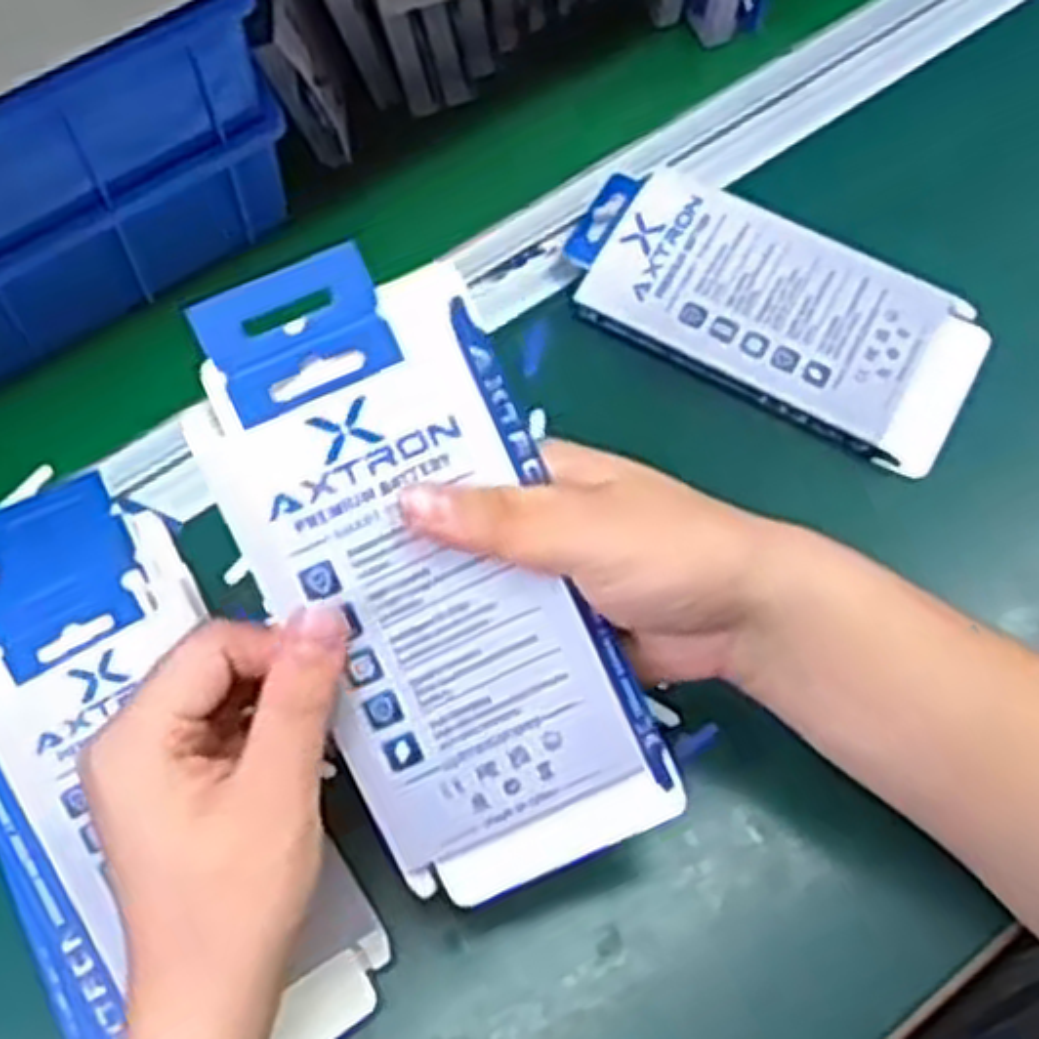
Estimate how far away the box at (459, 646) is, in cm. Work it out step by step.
Endpoints: (284, 267), (562, 868)
Actual size: about 18.8 cm
Size in the image = sqrt((562 - 284)^2 + (868 - 267)^2) = 662 px
Focal length: about 1370 px
Distance = focal length * actual size / size in the image = 1370 * 18.8 / 662 = 38.9 cm
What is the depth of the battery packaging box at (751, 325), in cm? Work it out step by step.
Endpoints: (584, 214), (965, 403)
Actual size: about 17.2 cm
Size in the image = sqrt((965 - 584)^2 + (403 - 214)^2) = 425 px
Distance = focal length * actual size / size in the image = 1370 * 17.2 / 425 = 55.4 cm
